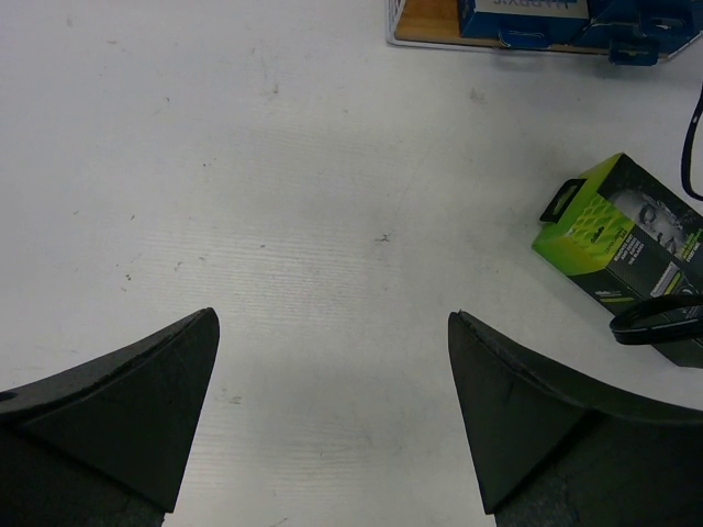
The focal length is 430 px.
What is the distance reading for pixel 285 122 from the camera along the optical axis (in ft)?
1.289

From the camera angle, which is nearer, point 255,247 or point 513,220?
point 255,247

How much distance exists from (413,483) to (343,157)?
0.291m

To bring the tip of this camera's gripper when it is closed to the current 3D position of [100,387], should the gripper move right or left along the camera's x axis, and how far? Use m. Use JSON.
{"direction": "left", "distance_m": 0.043}

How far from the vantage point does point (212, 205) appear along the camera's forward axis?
0.375 metres

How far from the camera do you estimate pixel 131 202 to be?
36.8 centimetres

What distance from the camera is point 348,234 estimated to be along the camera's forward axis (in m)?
0.385

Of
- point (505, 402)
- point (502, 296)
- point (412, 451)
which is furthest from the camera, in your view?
point (502, 296)

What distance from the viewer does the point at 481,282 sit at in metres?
0.393

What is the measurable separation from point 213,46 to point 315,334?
27.9cm

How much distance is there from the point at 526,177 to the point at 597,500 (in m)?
0.393

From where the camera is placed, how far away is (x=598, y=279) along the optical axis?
36.9 cm

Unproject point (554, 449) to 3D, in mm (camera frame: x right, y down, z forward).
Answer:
(35, 31, 74)

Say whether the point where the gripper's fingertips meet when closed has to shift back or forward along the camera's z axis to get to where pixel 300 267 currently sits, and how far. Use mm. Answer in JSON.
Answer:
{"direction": "forward", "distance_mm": 227}

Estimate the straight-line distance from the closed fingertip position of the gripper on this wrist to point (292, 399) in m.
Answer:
0.235

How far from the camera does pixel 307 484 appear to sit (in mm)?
353

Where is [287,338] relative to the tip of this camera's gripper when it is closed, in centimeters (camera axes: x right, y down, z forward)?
(-4.8, 4.3, 21.8)

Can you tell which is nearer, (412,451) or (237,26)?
(412,451)

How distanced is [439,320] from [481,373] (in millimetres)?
275

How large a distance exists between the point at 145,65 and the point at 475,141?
31.1 cm

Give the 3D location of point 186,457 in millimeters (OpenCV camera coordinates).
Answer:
(-47, 54, 122)

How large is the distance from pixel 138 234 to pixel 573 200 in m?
0.378

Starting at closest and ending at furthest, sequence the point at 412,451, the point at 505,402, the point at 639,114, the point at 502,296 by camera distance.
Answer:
the point at 505,402
the point at 412,451
the point at 502,296
the point at 639,114

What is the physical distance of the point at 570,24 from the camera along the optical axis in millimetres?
395

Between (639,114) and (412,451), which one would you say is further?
(639,114)

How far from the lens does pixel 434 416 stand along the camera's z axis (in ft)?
1.220

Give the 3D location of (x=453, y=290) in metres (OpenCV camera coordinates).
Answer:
(0.093, 0.020, 0.389)
